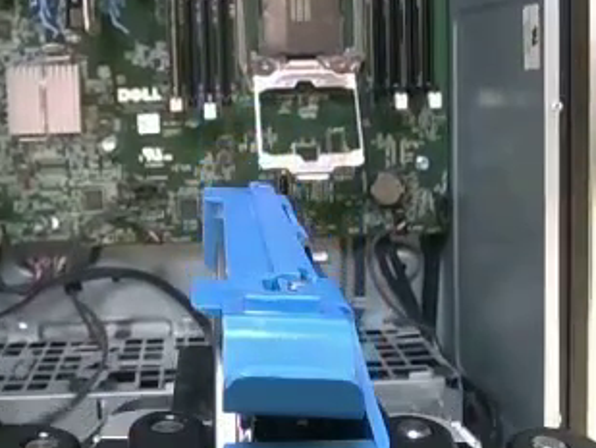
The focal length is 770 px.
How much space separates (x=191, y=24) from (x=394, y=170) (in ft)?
0.519

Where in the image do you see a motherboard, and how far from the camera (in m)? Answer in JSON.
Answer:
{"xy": [224, 18], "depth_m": 0.460}

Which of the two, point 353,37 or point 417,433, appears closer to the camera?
point 417,433

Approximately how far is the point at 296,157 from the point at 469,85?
111 mm

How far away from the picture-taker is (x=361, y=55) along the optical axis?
476mm

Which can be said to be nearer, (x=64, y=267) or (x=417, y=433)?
(x=417, y=433)

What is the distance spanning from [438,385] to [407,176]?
13.4 cm

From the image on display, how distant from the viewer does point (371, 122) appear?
1.600 ft

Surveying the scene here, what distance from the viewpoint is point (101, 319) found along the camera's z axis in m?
0.503

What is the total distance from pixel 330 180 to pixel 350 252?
5.5 centimetres

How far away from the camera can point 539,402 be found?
37.8 cm

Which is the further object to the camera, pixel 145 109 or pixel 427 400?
pixel 145 109

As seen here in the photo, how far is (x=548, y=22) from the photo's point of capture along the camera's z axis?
0.348 m

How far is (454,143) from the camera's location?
1.619 feet

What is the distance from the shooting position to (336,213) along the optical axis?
0.499 meters

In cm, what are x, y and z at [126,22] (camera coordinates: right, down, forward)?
(-10.5, -12.4, 45.4)

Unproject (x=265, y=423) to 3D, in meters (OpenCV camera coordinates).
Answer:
(-0.005, 0.028, 0.113)

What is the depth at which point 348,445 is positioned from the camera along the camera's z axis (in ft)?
0.361
